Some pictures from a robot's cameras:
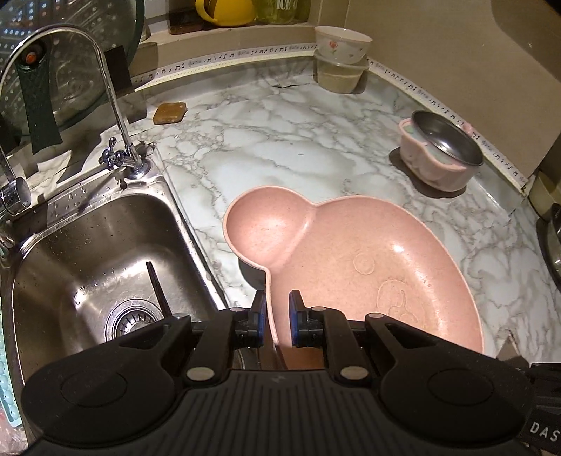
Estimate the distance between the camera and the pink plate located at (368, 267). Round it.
20 cm.
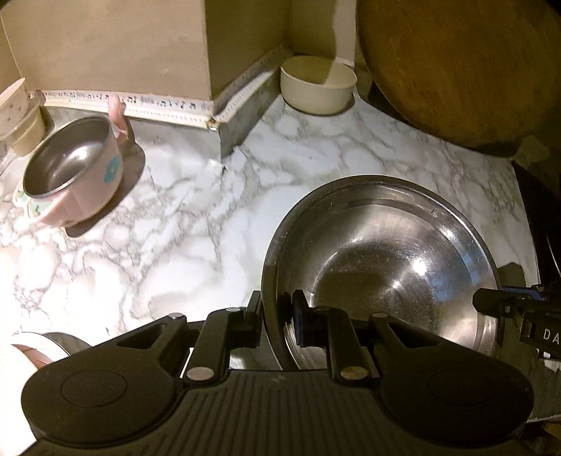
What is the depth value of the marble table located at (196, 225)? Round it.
25 cm.
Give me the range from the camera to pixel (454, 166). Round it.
34 cm.
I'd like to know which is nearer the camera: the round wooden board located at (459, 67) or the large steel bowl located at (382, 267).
The large steel bowl.
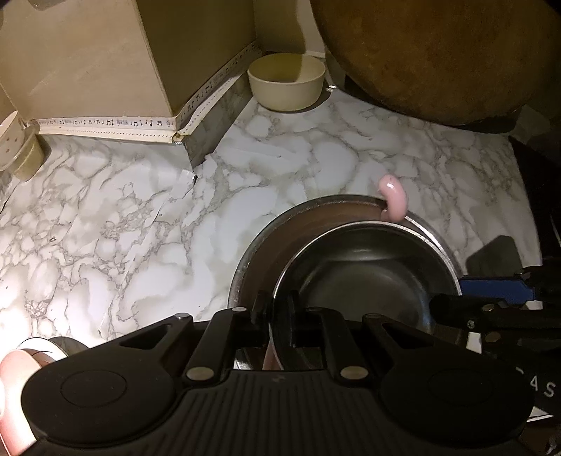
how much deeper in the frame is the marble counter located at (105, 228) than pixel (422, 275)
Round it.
11 cm.
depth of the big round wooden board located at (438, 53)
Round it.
24 cm.
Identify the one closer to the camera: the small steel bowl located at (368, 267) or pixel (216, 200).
The small steel bowl located at (368, 267).
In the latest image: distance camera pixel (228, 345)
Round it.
8 cm.
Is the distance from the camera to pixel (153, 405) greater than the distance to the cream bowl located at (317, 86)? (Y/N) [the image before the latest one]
N.
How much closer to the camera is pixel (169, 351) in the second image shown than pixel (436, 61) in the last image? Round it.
18 cm.
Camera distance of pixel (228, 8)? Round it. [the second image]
17 cm.
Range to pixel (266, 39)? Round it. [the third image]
35 cm.
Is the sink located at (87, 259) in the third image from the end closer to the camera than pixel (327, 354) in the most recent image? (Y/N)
N.
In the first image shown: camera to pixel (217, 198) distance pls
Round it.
29 cm.
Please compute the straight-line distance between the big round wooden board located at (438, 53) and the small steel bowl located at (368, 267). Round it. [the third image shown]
31 cm.
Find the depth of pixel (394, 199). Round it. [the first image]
31 cm.
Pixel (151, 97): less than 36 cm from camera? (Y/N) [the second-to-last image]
Y.
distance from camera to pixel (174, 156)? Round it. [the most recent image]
28 cm.
